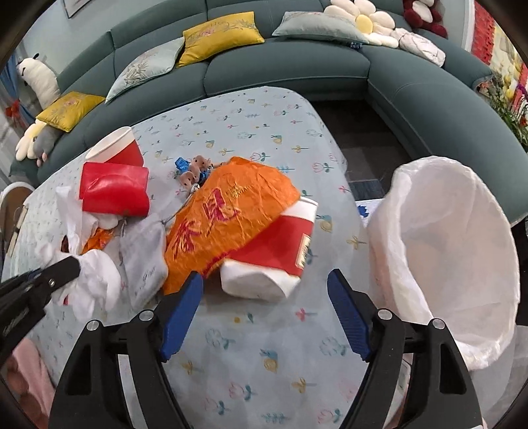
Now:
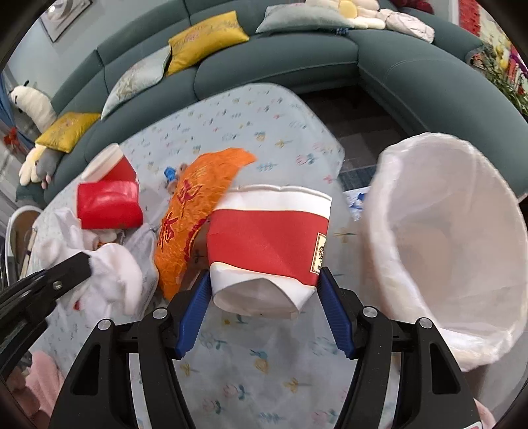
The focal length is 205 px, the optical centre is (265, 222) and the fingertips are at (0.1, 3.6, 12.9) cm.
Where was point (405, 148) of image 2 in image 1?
[416, 168]
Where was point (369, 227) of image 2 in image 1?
[383, 237]
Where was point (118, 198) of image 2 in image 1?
[126, 183]
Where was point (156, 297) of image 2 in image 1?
[158, 293]
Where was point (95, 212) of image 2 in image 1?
[99, 194]
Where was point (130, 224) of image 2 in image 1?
[135, 212]
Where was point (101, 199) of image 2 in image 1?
[107, 182]
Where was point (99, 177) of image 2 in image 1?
[107, 158]
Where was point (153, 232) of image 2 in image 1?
[162, 224]
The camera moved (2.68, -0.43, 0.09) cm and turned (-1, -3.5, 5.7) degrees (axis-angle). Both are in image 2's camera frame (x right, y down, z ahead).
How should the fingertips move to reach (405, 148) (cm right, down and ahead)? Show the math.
In image 1: (416, 168)
Lens distortion: too large to triangulate
Depth by eye ≈ 15.8 cm
Right of the camera ≈ 13.8 cm
Down from the camera ≈ -7.3 cm
From the fingertips = (right, down, depth) − fingertips = (13.8, -7.3, 15.8) − (0.1, 3.6, 12.9) = (13.7, -10.9, 2.9) cm
Between the fingers? no
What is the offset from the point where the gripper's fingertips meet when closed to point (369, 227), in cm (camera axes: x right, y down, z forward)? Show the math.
In image 1: (383, 237)
Lens distortion: too large to triangulate
Depth by eye ≈ 13.4 cm
Right of the camera ≈ 7.5 cm
Down from the camera ≈ 0.4 cm
From the fingertips = (right, down, depth) − fingertips = (7.5, 0.4, 13.4) − (0.1, 3.6, 12.9) = (7.4, -3.2, 0.5) cm
Between the fingers? no
